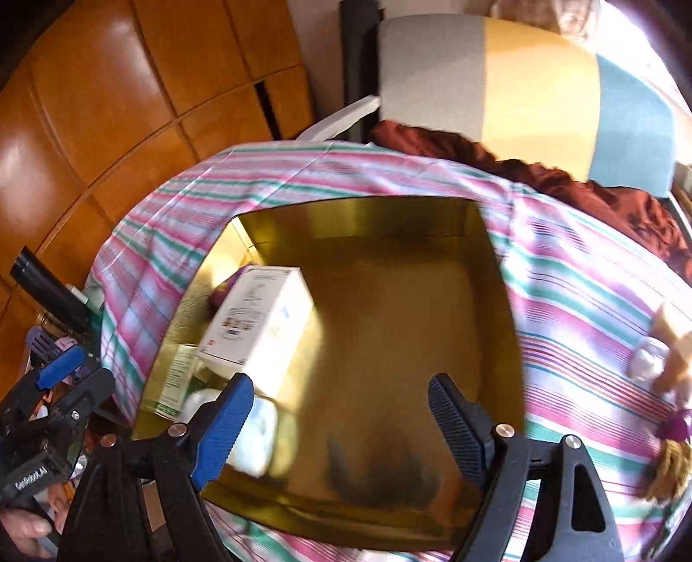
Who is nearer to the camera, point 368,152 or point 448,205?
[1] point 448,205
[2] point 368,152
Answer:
[1] point 448,205
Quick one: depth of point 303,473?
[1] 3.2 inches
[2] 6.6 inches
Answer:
[2] 6.6 inches
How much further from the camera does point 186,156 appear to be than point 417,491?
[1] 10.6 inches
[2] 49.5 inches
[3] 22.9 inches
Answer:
[3] 22.9 inches
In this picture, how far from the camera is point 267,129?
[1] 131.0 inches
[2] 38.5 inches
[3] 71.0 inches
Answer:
[2] 38.5 inches
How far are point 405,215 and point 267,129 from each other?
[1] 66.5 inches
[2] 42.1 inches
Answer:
[2] 42.1 inches
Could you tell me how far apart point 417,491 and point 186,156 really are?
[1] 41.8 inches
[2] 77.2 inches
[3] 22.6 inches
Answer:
[1] 41.8 inches
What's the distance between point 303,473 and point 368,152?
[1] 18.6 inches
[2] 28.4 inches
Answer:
[1] 18.6 inches
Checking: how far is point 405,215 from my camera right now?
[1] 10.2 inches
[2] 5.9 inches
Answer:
[1] 10.2 inches
